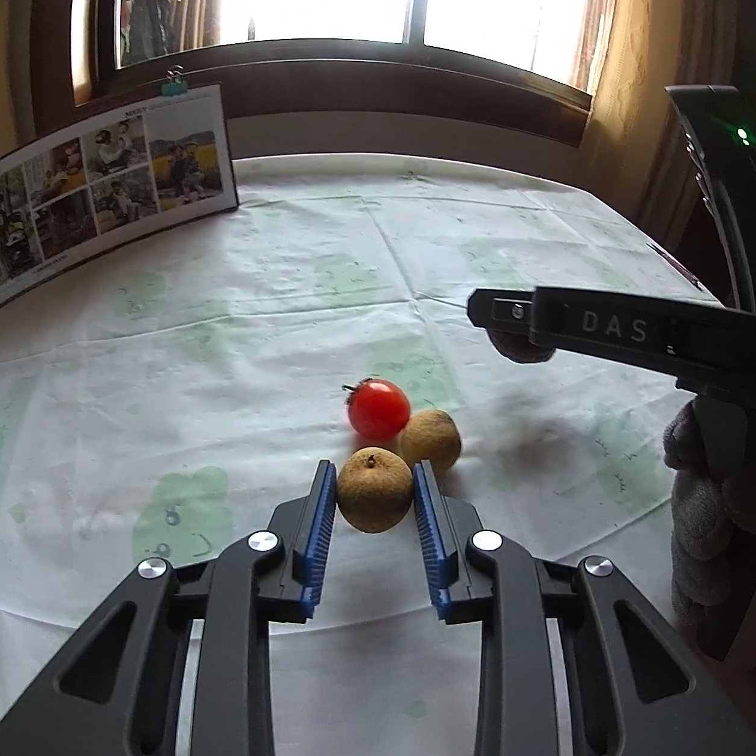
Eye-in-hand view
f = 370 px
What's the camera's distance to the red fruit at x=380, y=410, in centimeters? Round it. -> 15 centimeters
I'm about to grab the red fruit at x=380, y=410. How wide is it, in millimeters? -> 26 millimeters
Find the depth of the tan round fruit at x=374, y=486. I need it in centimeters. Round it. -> 11 centimeters
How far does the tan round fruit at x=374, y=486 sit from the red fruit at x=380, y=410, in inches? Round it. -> 2 inches
